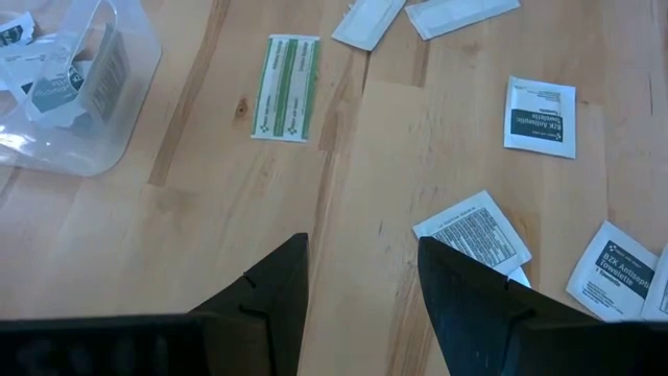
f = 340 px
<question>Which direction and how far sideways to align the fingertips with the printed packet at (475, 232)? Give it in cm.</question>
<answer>Right: 7.7 centimeters</answer>
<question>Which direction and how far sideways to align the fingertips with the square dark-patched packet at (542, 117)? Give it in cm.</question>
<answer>Right: 13.6 centimeters</answer>
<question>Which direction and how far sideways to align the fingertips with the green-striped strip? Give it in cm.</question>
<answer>Left: 4.8 centimeters</answer>
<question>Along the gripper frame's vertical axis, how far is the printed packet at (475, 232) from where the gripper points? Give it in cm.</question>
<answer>Down: 4.2 centimeters</answer>
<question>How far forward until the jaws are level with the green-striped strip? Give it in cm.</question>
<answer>Approx. 17.1 centimeters</answer>
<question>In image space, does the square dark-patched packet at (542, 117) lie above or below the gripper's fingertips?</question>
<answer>Above</answer>
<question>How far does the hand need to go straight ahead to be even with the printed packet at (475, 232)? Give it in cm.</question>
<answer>Approx. 9.5 centimeters</answer>
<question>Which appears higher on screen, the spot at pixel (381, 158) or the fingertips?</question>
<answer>The spot at pixel (381, 158)</answer>
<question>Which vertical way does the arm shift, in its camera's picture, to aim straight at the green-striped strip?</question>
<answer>Up</answer>
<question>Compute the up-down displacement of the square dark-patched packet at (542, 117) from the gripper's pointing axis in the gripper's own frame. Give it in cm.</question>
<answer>Up: 2.3 centimeters</answer>
